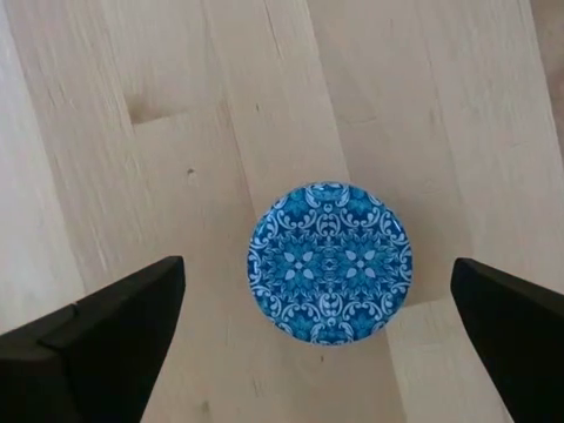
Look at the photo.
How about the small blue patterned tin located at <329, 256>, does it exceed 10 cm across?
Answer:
no
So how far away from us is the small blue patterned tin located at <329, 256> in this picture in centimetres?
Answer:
The image puts the small blue patterned tin located at <329, 256> at a depth of 14.0 cm.
